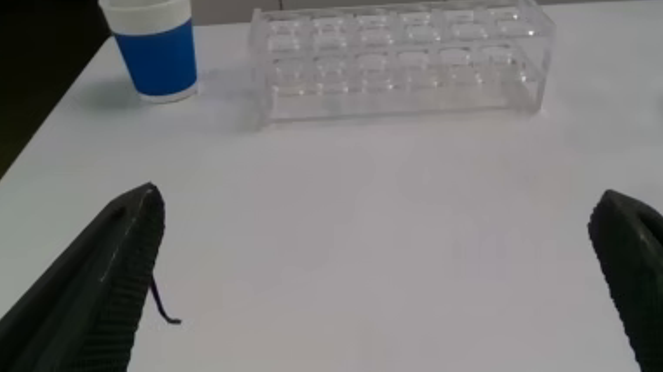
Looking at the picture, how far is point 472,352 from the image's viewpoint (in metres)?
0.289

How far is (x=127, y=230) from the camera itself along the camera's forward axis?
0.314 feet

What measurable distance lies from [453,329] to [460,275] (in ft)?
0.134

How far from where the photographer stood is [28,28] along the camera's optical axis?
9.127 ft

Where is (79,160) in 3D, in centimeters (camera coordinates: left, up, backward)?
(20.4, 2.0, -45.2)

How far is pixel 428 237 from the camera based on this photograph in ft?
1.184

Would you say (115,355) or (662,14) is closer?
(115,355)

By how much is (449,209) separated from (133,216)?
305 millimetres

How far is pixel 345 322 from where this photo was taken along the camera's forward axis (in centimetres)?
30.9

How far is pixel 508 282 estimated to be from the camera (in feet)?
1.072

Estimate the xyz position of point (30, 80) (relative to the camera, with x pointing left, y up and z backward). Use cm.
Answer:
(124.8, 43.4, -233.8)

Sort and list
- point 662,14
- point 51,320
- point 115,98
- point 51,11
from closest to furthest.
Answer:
1. point 51,320
2. point 115,98
3. point 662,14
4. point 51,11

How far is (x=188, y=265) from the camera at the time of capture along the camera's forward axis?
35.1cm

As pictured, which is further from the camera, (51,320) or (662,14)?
(662,14)

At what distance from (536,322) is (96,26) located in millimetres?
2867

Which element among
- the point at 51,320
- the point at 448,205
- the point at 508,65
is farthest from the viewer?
the point at 508,65

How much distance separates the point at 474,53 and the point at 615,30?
9.36 inches

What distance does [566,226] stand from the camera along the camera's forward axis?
36.2 centimetres

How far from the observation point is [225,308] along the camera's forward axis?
0.321 meters

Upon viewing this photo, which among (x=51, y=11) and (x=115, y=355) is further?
(x=51, y=11)

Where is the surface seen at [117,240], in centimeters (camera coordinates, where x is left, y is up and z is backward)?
(3.6, -0.9, -9.3)

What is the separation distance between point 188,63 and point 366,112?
170mm

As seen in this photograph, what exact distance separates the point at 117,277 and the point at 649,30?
651 millimetres
